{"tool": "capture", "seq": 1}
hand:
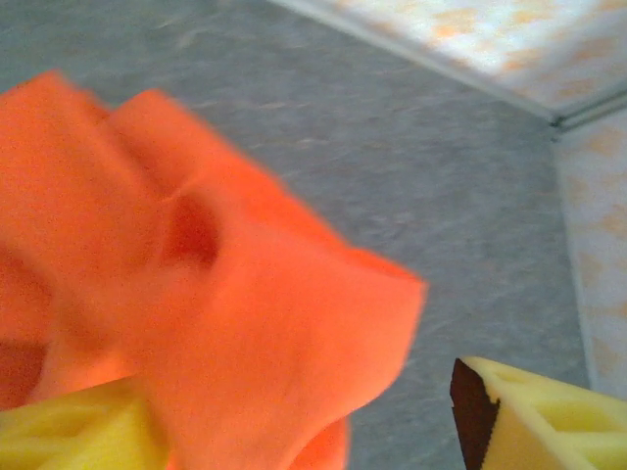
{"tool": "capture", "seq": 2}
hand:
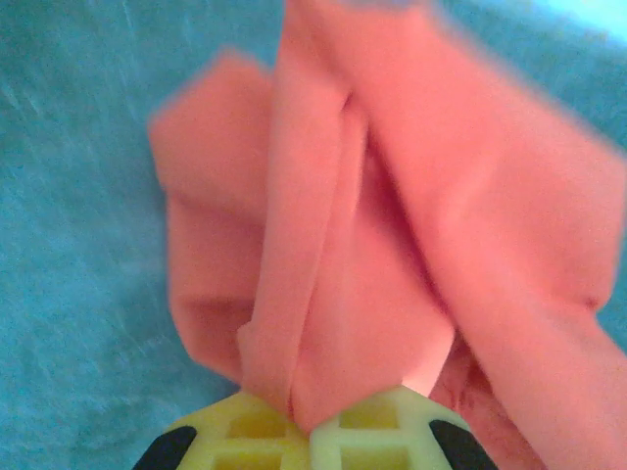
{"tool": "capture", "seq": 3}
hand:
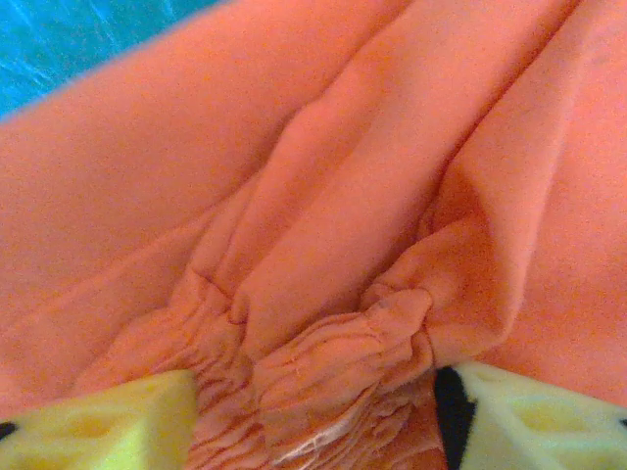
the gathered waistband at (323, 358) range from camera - 89 millimeters
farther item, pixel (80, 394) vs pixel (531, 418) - pixel (80, 394)
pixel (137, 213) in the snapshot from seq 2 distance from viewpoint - 250 millimeters
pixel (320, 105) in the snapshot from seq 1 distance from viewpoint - 400 millimeters
